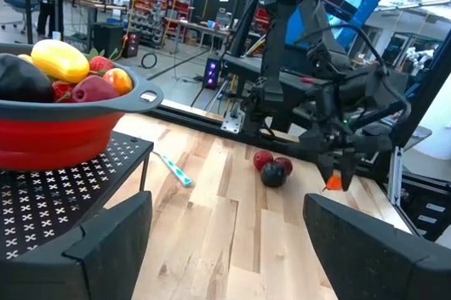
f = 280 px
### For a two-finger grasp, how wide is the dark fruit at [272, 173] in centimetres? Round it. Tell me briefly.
roughly 4 cm

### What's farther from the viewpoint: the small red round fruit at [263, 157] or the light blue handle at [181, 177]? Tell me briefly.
Looks like the small red round fruit.

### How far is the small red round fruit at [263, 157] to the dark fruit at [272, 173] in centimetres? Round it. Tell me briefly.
They're about 5 cm apart.

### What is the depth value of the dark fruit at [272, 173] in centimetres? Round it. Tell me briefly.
Somewhere near 49 cm.

